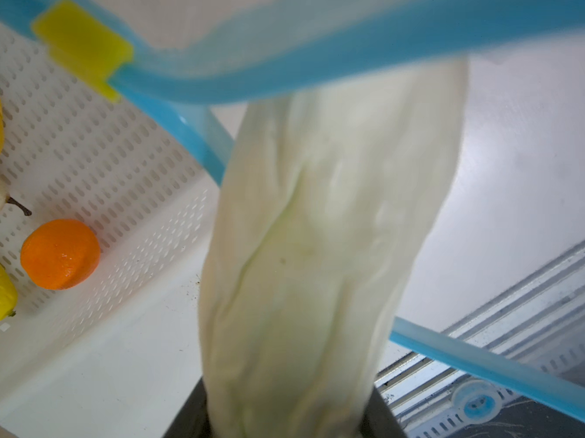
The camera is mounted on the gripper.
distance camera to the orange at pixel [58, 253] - 10 inches
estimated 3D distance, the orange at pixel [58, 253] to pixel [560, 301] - 19 inches
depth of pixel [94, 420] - 14 inches
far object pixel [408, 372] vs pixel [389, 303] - Pixel [408, 372]
